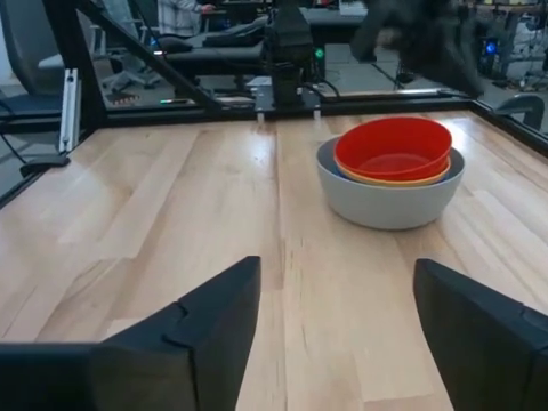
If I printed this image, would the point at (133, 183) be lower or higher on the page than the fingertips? higher
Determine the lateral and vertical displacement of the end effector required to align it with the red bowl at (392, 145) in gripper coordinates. right 8.7 cm and down 3.1 cm
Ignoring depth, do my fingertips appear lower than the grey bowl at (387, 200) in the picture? yes
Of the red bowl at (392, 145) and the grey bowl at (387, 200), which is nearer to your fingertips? grey bowl
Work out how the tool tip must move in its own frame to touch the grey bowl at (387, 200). right 6.4 cm, down 6.4 cm and forward 24.2 cm
